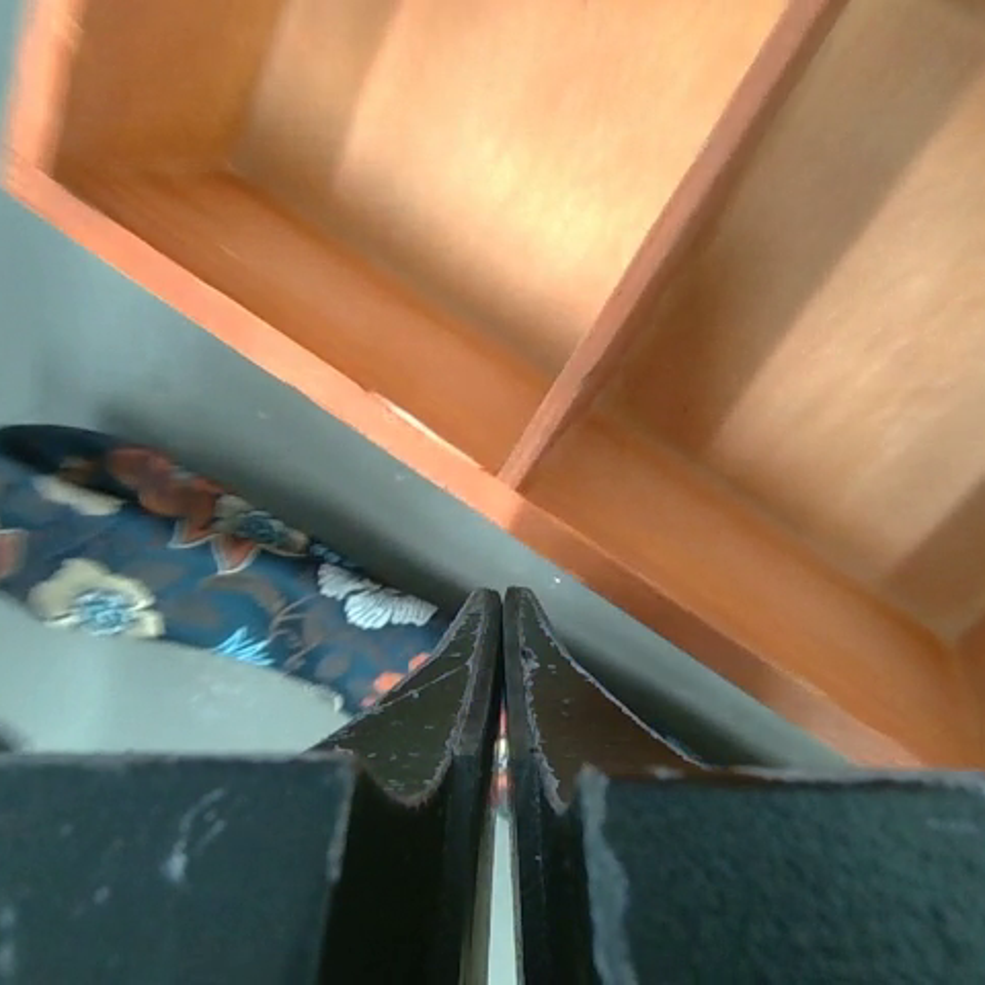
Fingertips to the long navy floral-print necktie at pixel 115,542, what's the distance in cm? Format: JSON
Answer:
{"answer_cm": 8.4}
